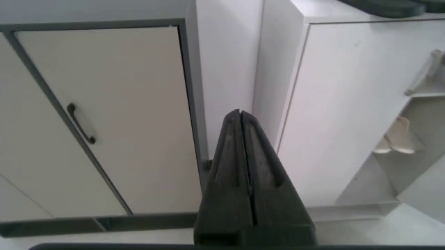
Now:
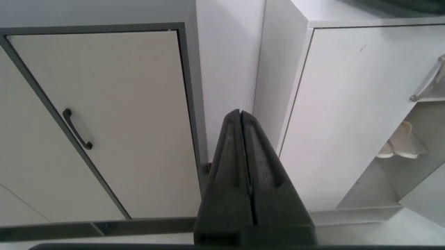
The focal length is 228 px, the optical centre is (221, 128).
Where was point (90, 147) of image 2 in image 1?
[93, 142]
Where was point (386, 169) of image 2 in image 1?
[384, 164]
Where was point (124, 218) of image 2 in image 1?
[125, 213]
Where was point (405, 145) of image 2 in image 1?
[402, 141]
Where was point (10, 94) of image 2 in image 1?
[16, 89]
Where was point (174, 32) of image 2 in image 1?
[175, 28]
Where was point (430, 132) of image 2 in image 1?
[427, 128]
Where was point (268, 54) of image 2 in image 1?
[266, 51]
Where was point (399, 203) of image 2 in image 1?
[397, 199]
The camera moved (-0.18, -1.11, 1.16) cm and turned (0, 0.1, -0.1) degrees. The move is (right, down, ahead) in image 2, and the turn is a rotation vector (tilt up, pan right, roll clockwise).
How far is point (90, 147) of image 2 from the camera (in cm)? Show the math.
Match in image 1: (93, 142)
Lens distortion: small
With the camera's turn undone = (93, 142) rotated by (0, -0.1, 0.1) degrees = (92, 142)
Disparity in y = 142 − 147 = -5 px, too small to triangulate
Depth ≈ 48.3 cm
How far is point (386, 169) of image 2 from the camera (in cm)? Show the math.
Match in image 1: (384, 164)
Lens distortion: small
With the camera's turn undone = (384, 164) rotated by (0, -0.1, 0.1) degrees = (383, 164)
Disparity in y = 164 − 169 = -5 px, too small to triangulate
Depth ≈ 85.4 cm
